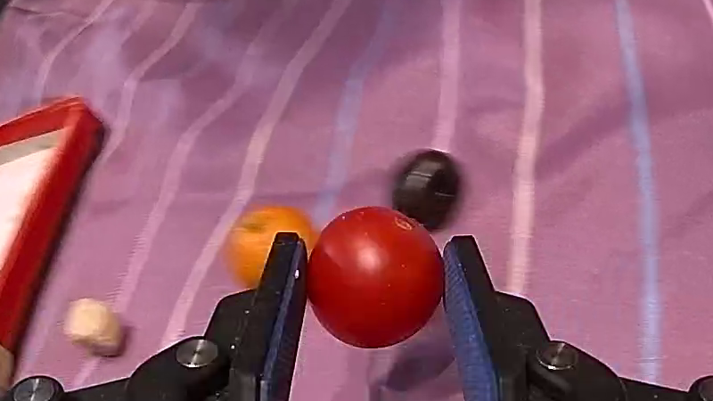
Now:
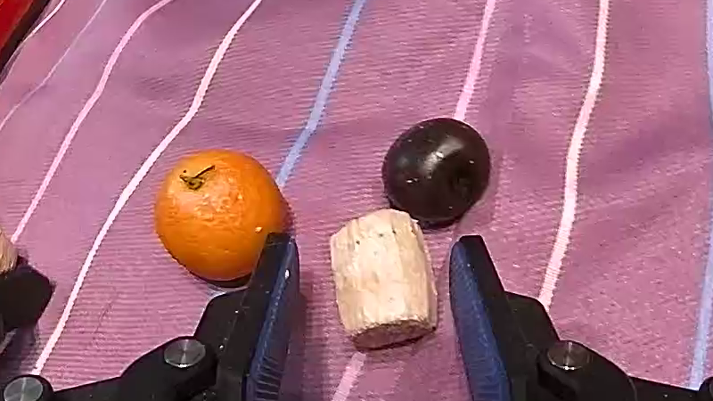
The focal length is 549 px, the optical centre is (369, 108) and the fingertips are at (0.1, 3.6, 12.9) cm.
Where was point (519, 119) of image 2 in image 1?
[481, 141]
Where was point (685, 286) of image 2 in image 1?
[626, 227]
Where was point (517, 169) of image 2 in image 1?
[484, 176]
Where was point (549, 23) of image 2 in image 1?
[495, 69]
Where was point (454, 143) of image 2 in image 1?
[436, 165]
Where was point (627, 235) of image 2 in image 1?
[574, 200]
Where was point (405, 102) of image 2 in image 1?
[397, 151]
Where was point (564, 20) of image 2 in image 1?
[506, 64]
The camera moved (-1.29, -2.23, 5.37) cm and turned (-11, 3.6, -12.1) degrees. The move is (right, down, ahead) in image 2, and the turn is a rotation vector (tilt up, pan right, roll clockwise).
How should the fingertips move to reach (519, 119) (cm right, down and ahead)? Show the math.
Same point in image 1: (481, 141)
Lens distortion: small
Corrected for the turn = (481, 141) rotated by (11, -3.6, 12.1) degrees = (448, 55)
Parallax in x = 448 - 519 = -71 px
Pixels from centre = 448 - 369 = 79 px
Depth = (focal length * move right - pixels from centre * move ahead) / parallax = (549 * (-1.29) - 79 * 5.37) / (-71) = (-708.21 - 424.23) / (-71) = -1132.44 / (-71) = 15.9 cm
Right of the camera: about 4.5 cm
Down from the camera: about 0.3 cm
Offset = (right, down, depth) - fingertips = (4.5, 0.3, 15.9) - (0.1, 3.6, 12.9) = (4.4, -3.3, 3.0) cm
Between the fingers? no
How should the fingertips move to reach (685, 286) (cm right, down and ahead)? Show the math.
Same point in image 1: (626, 227)
Lens distortion: too large to triangulate
Depth: about 11.3 cm
Right of the camera: about 7.7 cm
Down from the camera: about 4.4 cm
Offset = (right, down, depth) - fingertips = (7.7, 4.4, 11.3) - (0.1, 3.6, 12.9) = (7.6, 0.8, -1.6) cm
Between the fingers? no
